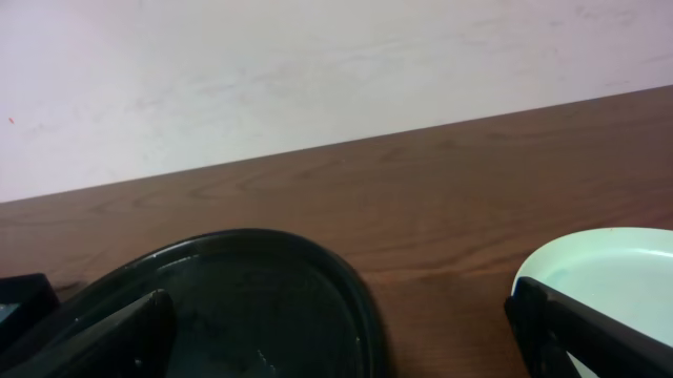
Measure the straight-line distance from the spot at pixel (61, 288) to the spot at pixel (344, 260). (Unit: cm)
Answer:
around 36.7 cm
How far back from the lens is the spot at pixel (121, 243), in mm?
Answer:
around 487 mm
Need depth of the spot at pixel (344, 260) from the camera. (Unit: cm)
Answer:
around 33.0 cm
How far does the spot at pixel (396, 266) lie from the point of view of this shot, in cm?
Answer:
around 33.4 cm
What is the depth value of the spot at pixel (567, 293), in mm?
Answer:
around 261 mm
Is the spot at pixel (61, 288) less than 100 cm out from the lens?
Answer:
yes
